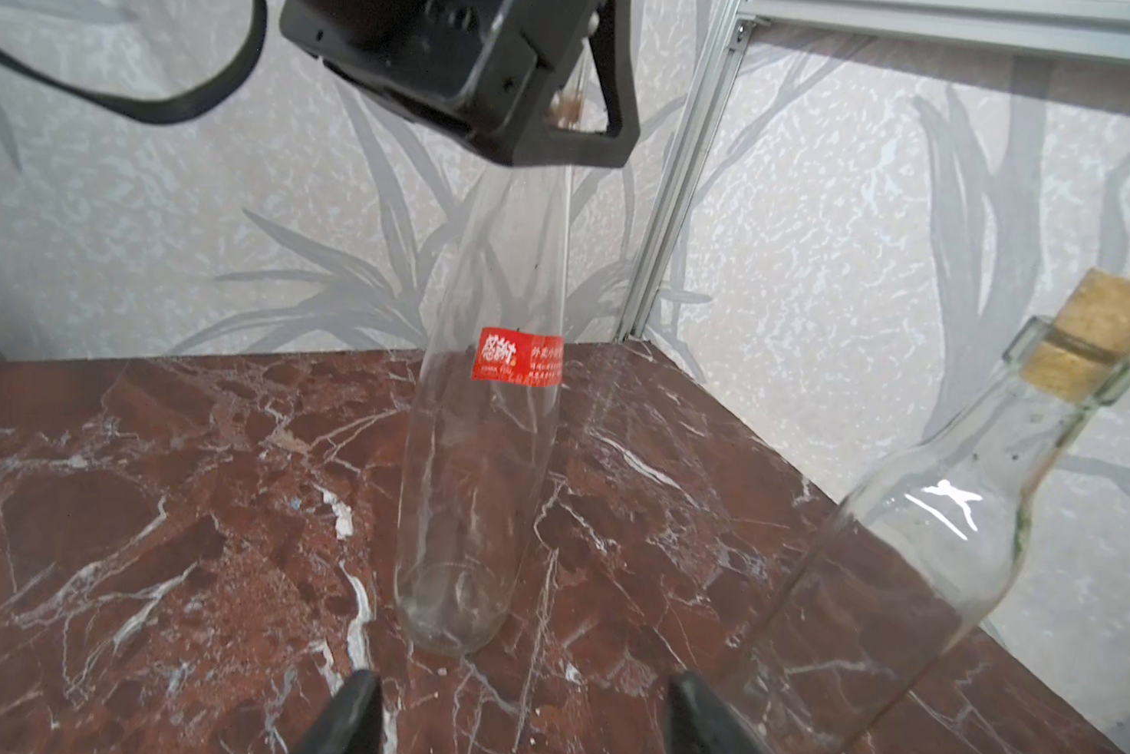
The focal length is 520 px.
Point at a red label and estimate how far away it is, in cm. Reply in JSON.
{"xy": [515, 356], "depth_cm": 20.8}
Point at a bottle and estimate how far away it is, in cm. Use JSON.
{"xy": [909, 567], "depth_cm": 18.9}
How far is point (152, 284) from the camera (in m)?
0.498
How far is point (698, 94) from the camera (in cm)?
63.4
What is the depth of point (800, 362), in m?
0.580
